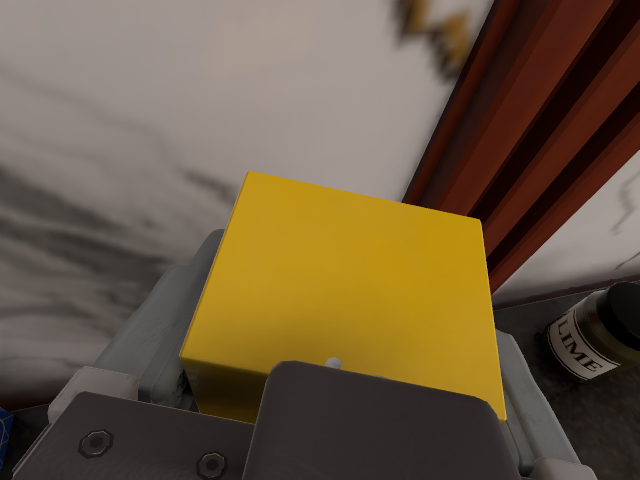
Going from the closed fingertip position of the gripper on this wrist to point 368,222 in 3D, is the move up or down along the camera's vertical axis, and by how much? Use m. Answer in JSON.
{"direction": "up", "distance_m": 0.022}

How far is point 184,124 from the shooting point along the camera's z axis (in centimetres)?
18.0

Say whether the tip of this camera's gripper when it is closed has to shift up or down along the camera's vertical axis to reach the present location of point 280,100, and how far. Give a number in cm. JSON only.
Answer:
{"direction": "up", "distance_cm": 8.1}

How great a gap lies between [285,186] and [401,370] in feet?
0.199

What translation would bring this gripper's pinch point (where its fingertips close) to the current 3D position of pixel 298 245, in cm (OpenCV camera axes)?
(-1.2, -1.6, -4.9)

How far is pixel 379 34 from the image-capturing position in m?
0.170

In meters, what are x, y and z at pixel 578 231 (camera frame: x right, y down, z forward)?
(0.253, -0.008, 0.395)

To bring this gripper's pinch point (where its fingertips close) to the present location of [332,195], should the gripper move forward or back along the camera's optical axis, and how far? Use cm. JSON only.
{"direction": "back", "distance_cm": 3.7}

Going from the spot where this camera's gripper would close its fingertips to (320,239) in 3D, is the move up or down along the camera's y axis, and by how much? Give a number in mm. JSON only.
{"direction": "up", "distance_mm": 17}

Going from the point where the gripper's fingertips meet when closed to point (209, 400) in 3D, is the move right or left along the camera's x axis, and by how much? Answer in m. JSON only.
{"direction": "left", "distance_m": 0.037}

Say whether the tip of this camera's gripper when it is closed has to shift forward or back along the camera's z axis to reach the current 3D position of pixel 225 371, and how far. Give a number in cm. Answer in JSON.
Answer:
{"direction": "back", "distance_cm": 6.9}

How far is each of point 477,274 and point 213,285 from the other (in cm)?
7.0

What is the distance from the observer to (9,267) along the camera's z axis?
22.6 centimetres

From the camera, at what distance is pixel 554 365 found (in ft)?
1.377

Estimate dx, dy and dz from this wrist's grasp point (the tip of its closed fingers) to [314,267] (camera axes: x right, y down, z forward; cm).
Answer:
(-0.8, -1.0, -5.3)

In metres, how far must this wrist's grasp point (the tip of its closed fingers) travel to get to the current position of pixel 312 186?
0.050

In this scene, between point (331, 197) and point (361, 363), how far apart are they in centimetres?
5.0

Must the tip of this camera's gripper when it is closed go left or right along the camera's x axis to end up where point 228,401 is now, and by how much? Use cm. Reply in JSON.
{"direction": "left", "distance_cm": 3.1}

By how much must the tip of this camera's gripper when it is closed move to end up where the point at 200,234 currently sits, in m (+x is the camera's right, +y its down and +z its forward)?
(-0.079, -0.021, 0.089)

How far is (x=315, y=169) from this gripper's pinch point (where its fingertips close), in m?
0.090
